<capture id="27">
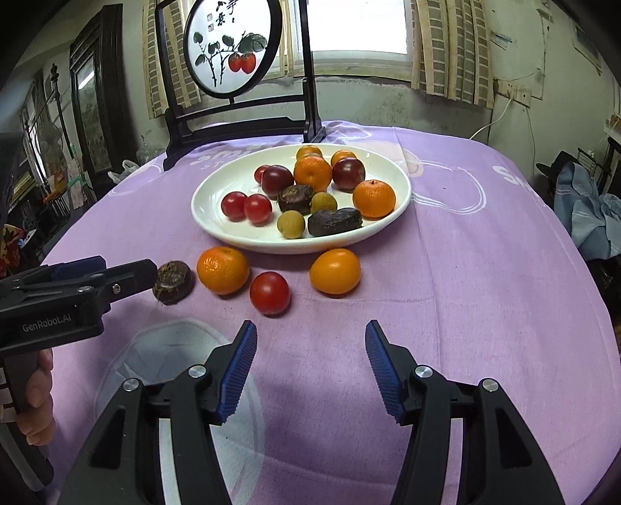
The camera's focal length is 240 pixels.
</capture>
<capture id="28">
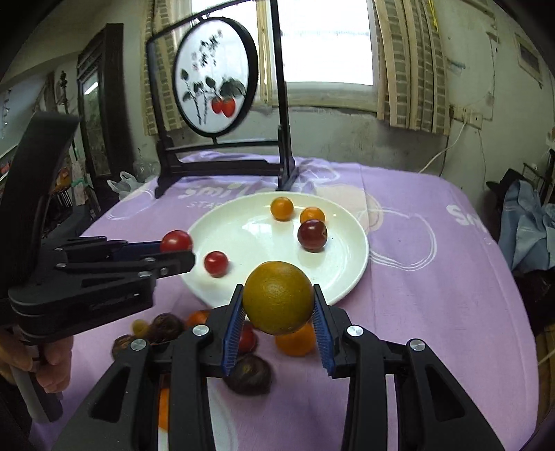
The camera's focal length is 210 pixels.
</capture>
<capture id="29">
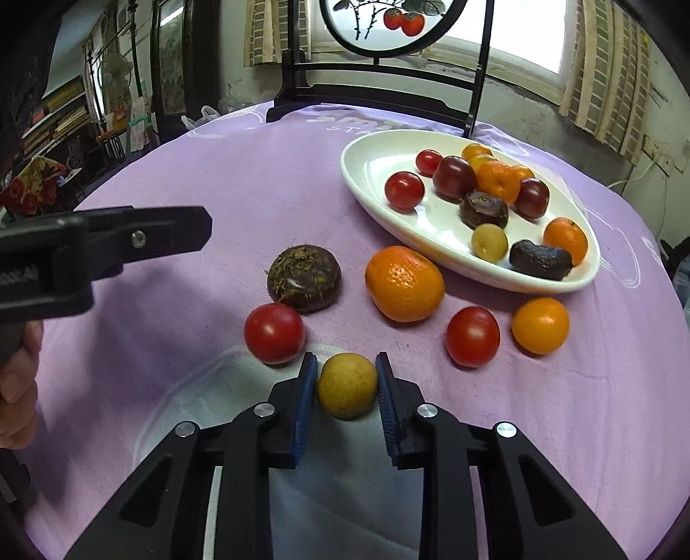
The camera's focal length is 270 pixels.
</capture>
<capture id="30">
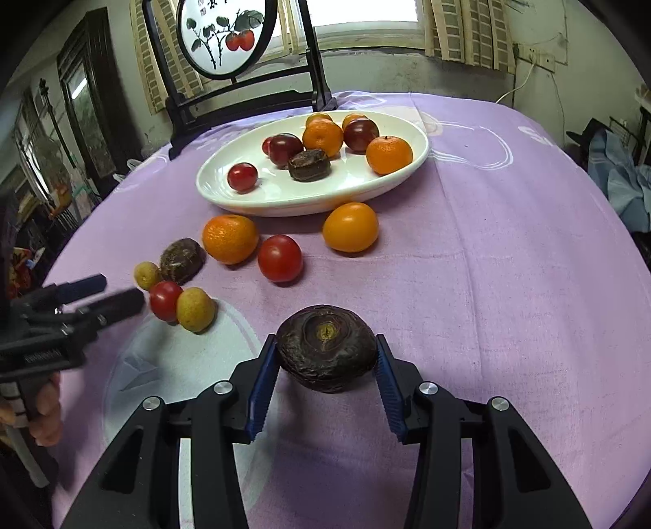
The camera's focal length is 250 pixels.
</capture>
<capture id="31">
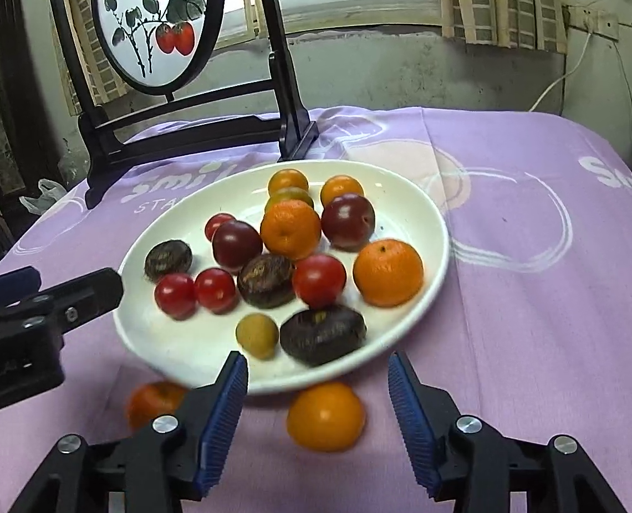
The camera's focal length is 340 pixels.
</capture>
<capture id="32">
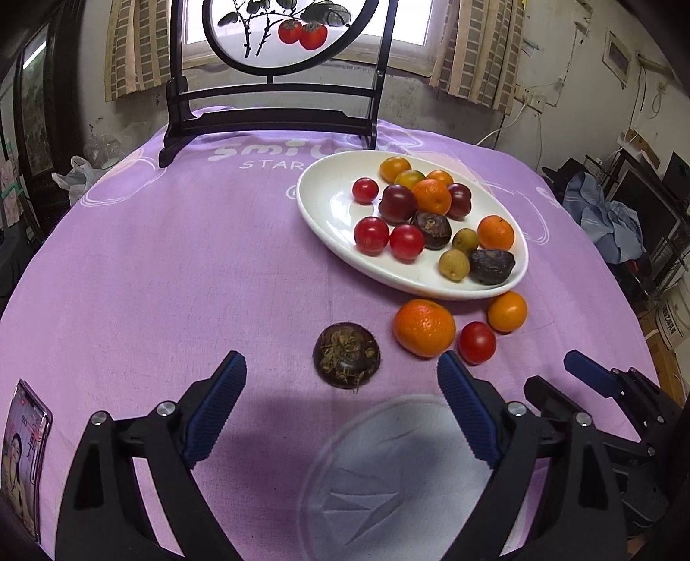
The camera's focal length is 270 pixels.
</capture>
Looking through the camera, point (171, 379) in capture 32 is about 14.4 cm away.
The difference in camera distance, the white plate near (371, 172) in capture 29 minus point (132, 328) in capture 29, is 9.6 cm.
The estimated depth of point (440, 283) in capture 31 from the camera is 18.8 cm.
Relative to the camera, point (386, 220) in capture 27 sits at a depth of 19.2 cm.
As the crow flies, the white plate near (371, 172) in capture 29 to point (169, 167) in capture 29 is 28.4 cm.
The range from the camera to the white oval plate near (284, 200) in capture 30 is 16.6 cm.
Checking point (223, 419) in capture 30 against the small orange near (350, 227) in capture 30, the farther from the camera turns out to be the small orange near (350, 227) in capture 30.
